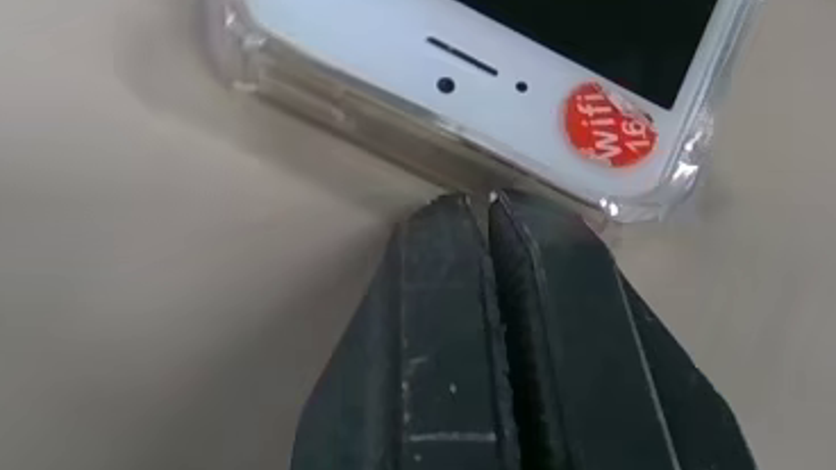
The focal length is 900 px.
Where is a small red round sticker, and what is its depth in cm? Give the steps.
Location: (609, 130)
Opposite edges: (566, 103), (648, 156)
Apparent size = √((648 - 566)² + (156 - 103)²) = 98 px
Actual size ≈ 1.1 cm
Depth = focal length · actual size / apparent size = 900 · 1.1 / 98 = 10.1 cm
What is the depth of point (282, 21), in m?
0.099
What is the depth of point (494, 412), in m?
0.062
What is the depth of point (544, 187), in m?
0.104
